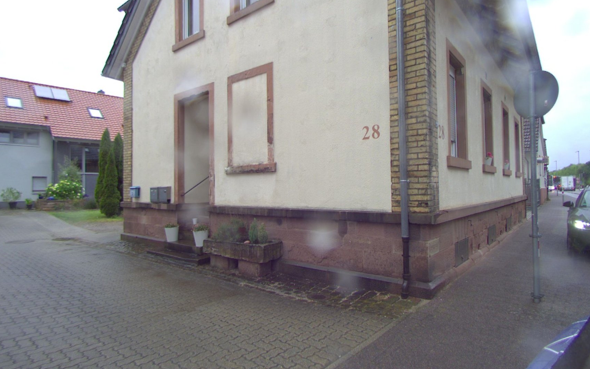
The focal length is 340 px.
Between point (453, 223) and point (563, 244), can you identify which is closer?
point (453, 223)

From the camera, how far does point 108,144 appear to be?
1730 cm

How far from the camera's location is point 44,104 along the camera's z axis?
2601 cm

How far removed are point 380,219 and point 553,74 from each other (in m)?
2.79

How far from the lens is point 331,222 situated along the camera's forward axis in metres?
5.72

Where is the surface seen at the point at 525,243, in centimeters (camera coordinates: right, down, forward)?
(565, 138, 867)

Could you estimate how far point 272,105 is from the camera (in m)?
6.61

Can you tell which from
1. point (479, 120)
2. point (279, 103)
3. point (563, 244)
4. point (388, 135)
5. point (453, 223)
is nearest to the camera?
point (388, 135)

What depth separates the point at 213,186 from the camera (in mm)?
7738

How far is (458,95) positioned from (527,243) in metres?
4.35

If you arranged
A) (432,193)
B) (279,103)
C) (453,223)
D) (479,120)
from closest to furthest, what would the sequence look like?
(432,193)
(453,223)
(279,103)
(479,120)

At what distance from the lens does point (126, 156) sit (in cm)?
1031

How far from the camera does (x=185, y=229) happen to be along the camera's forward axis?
28.8 ft

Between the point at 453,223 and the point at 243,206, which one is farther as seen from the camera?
the point at 243,206

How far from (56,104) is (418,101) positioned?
3079 centimetres

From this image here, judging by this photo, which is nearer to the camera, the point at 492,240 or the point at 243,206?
the point at 243,206

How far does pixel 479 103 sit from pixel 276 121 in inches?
178

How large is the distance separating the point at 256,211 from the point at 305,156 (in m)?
1.50

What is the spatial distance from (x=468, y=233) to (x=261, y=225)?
377cm

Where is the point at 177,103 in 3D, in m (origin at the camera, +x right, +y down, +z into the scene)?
(-3.00, -2.00, 8.63)

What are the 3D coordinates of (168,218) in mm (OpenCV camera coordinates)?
(-3309, 865, 8862)

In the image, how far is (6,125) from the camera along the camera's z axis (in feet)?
73.6

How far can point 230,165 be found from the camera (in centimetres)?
731
